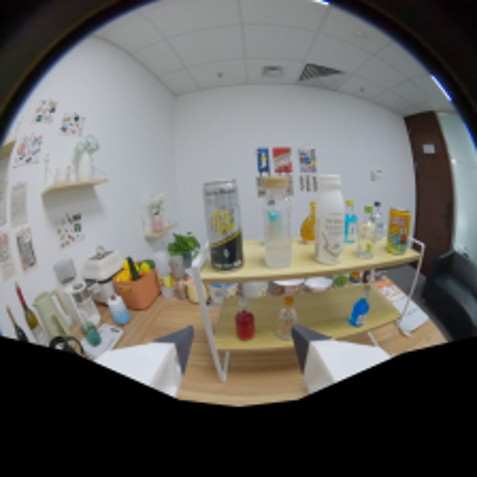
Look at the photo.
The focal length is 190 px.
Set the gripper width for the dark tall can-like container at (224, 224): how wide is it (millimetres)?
49 mm
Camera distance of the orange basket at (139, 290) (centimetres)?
Close to 66.9 cm.
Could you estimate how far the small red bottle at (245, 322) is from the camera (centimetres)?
Roughly 33.7 cm.
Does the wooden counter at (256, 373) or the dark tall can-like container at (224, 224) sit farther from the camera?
That's the wooden counter.
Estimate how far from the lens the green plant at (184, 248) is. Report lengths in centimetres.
I'd estimate 147.1 cm.
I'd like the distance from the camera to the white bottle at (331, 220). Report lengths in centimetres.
The depth is 26.7 cm.
